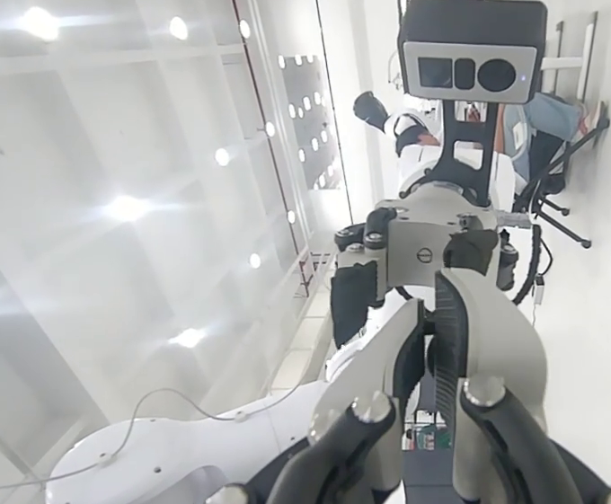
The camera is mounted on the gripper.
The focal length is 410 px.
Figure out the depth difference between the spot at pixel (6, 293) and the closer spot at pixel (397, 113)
5.8 ft
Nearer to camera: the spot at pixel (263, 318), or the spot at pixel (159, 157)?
the spot at pixel (159, 157)
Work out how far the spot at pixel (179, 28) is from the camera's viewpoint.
20.0 ft
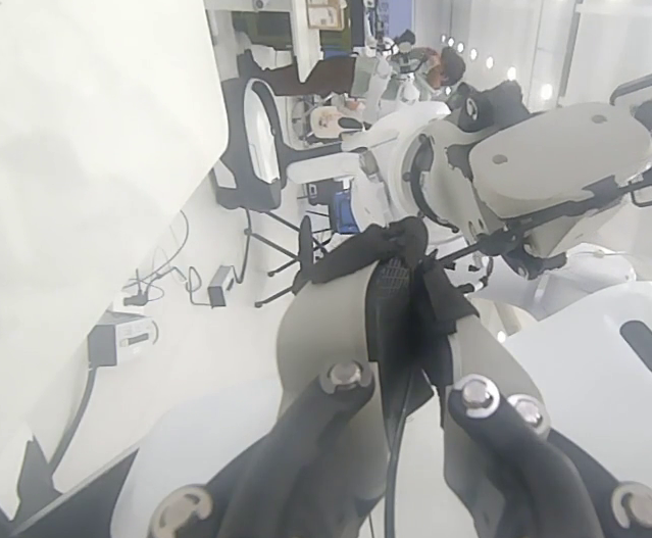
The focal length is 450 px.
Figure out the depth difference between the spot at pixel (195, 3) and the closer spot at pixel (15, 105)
1.1 ft
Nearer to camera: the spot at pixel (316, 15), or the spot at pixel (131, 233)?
the spot at pixel (131, 233)
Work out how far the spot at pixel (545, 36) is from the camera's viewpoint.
17.3 ft
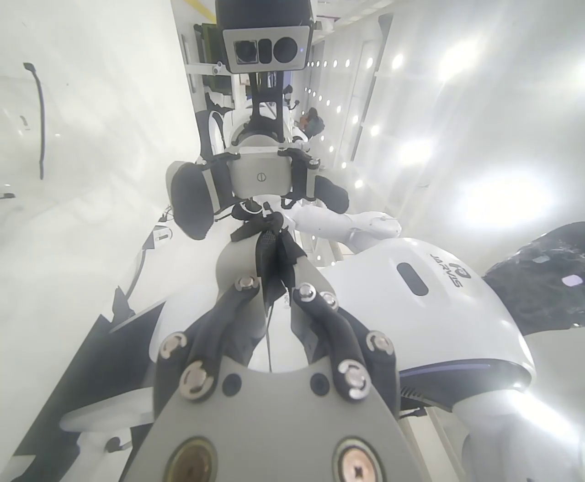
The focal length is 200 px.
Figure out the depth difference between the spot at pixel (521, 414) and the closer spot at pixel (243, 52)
0.4 ft
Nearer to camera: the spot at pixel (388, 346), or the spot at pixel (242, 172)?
the spot at pixel (388, 346)
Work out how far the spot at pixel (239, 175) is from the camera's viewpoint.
0.6 ft
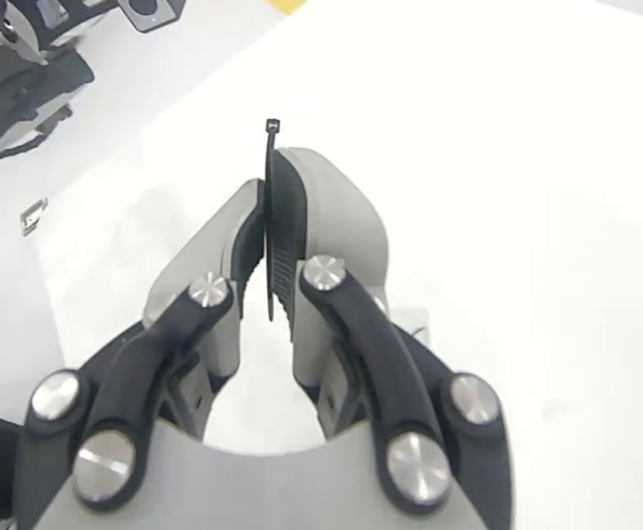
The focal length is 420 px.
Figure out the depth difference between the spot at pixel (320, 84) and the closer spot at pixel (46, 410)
1.2 ft
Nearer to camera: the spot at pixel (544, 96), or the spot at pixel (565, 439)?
the spot at pixel (565, 439)
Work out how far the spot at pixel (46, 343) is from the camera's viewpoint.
4.3 ft
